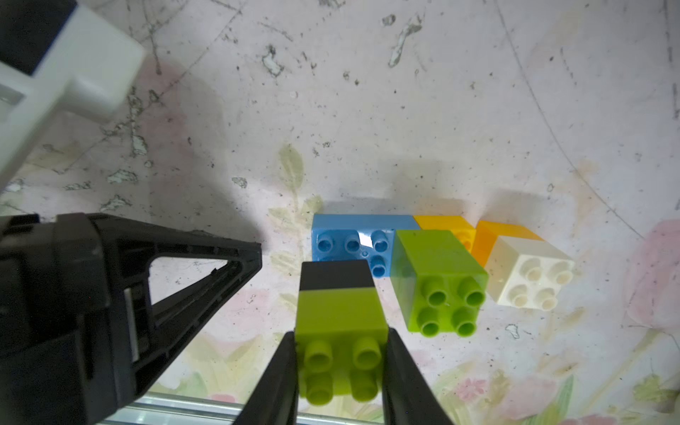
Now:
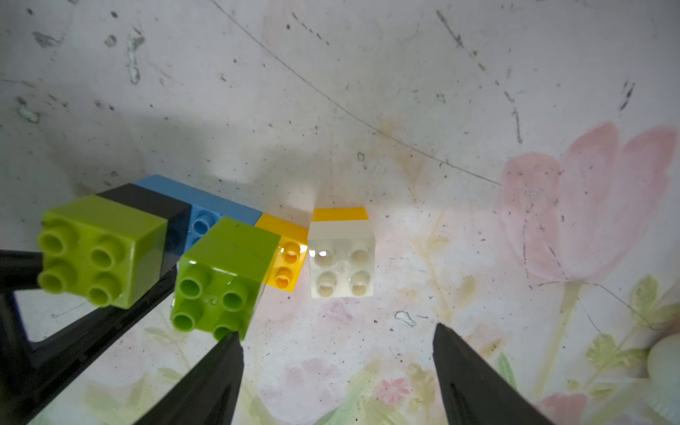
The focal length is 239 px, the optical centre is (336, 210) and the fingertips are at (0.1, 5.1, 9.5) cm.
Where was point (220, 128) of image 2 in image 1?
[446, 130]
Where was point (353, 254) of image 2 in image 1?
[558, 276]
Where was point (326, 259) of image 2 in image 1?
[534, 275]
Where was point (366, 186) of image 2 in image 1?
[541, 213]
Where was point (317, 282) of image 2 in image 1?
[512, 292]
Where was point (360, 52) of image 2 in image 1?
[597, 99]
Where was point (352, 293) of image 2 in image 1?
[539, 306]
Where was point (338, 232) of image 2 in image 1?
[556, 255]
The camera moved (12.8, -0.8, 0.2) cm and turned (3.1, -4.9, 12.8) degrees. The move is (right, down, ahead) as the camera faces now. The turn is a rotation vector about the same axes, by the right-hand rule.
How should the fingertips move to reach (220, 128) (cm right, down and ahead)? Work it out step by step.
In image 1: (446, 130)
Lens distortion: small
With the camera's turn undone = (446, 130) rotated by (-3.1, 4.9, -12.8) degrees = (449, 116)
Disparity in x = 449 - 220 = 229 px
Pixels from centre = 449 - 336 = 113 px
Depth = (focal length * move right - pixels from centre * move ahead) / disparity = (239 * 12.8 - 113 * 0.2) / 229 = (3059.2 - 22.6) / 229 = 3036.6 / 229 = 13.3 cm
Right of the camera: about -6.5 cm
Down from the camera: about -4.2 cm
Offset = (right, down, depth) - fingertips = (-6.5, -4.2, 13.3) - (0.1, 5.1, 9.5) = (-6.6, -9.3, 3.8) cm
Between the fingers? no
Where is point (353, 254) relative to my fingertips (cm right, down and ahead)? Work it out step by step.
In image 1: (558, 276)
Lens distortion: small
With the camera's turn undone = (558, 276) rotated by (-3.1, 4.9, -12.8) degrees = (614, 238)
Disparity in x = 614 - 353 = 261 px
Pixels from centre = 614 - 336 = 278 px
Depth = (focal length * move right - pixels from centre * move ahead) / disparity = (239 * 12.8 - 278 * 0.2) / 261 = (3059.2 - 55.6) / 261 = 3003.6 / 261 = 11.5 cm
Right of the camera = (x - centre x) * depth / focal length = (353 - 336) * 11.5 / 239 = 0.8 cm
Down from the camera = (y - centre y) * depth / focal length = (254 - 210) * 11.5 / 239 = 2.1 cm
Offset = (right, down, depth) - fingertips = (0.8, 2.1, 11.5) - (0.1, 5.1, 9.5) = (0.7, -3.0, 2.0) cm
Between the fingers? no
